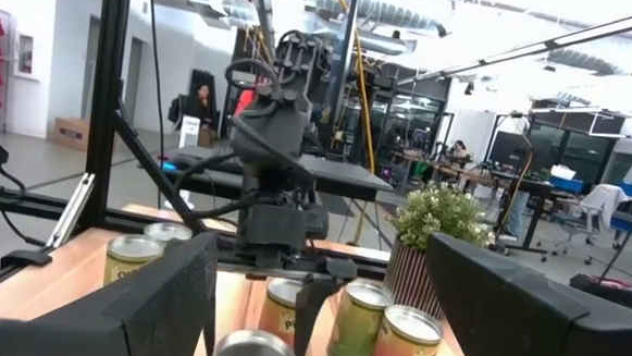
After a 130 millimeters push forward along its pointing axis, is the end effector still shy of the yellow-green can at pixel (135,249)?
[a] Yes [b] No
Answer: a
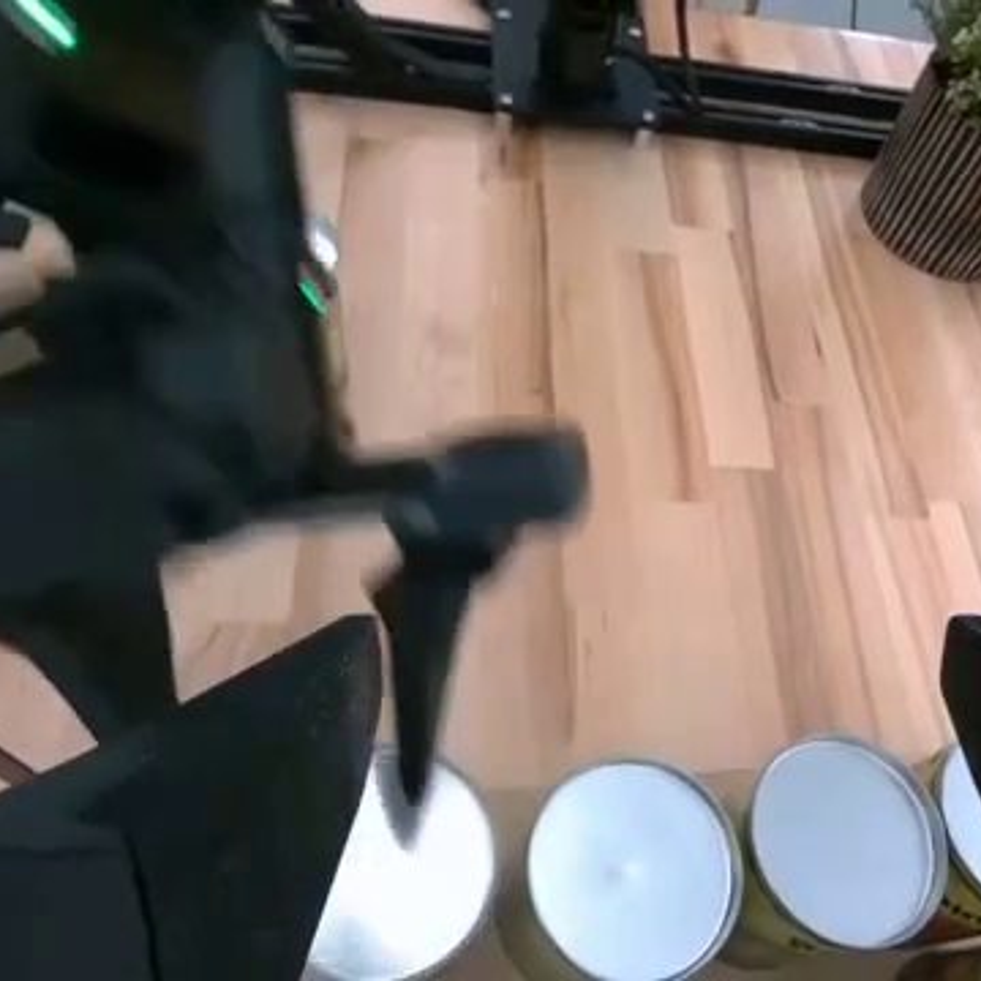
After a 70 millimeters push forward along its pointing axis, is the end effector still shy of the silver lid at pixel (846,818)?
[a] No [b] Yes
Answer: b
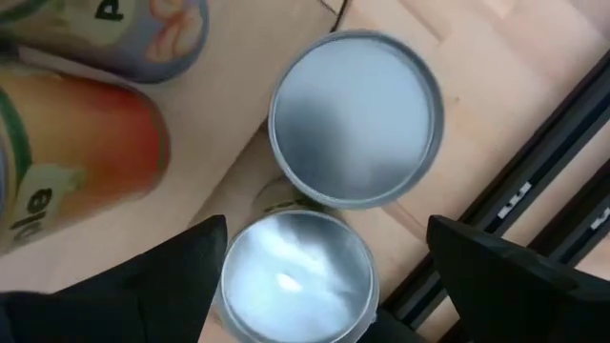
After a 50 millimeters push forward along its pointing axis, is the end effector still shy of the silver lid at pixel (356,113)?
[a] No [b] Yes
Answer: a
